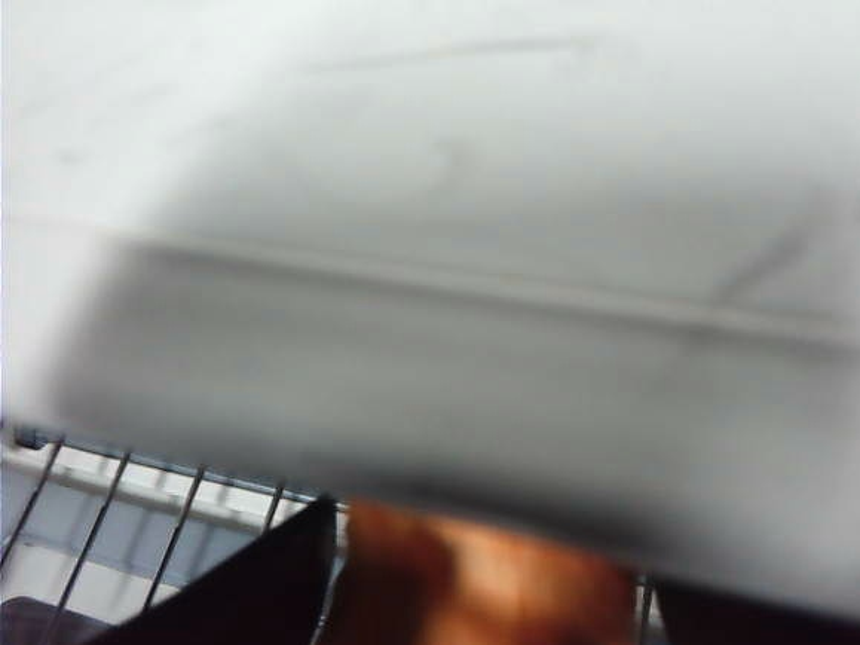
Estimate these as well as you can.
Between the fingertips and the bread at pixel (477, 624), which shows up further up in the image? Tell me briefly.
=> The fingertips are further up in the image.
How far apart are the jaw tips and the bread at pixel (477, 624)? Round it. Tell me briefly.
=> 0.02 m away.
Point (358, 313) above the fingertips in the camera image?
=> Yes.
